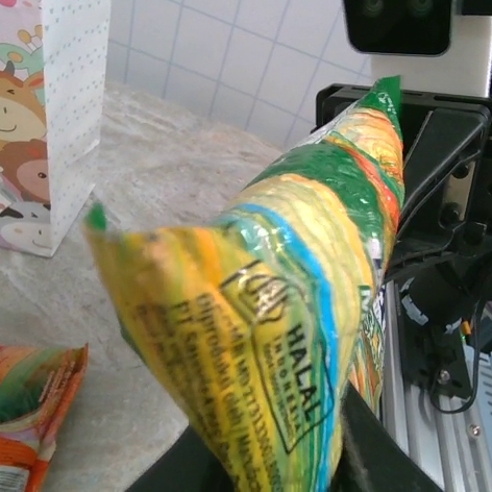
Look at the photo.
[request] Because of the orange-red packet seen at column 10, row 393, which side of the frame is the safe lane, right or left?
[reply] right
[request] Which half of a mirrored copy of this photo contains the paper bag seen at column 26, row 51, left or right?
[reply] right
